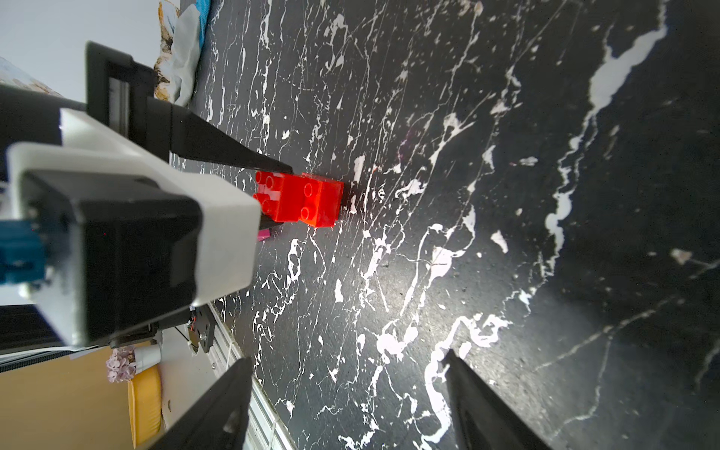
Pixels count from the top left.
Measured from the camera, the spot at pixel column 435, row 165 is 0.160 metres away.
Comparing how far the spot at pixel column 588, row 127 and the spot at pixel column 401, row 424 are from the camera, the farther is the spot at pixel column 401, row 424.
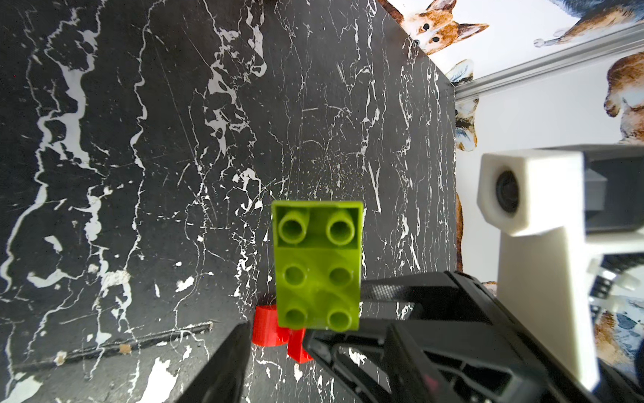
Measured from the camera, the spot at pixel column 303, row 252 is 0.087 metres away.
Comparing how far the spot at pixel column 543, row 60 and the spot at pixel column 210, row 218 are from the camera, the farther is the spot at pixel column 543, row 60.
